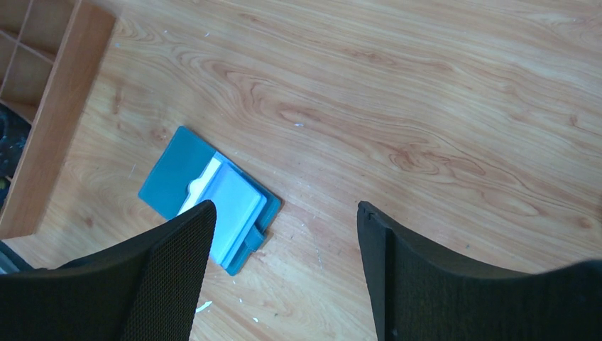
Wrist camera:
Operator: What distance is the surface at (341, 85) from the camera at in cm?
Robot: 31
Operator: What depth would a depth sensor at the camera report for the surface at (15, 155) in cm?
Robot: 40
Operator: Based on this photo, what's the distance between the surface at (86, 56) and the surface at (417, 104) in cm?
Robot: 42
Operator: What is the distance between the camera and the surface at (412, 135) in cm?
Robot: 29
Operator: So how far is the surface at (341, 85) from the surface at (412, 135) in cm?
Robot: 9
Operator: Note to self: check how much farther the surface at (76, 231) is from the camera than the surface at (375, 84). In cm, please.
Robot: 13
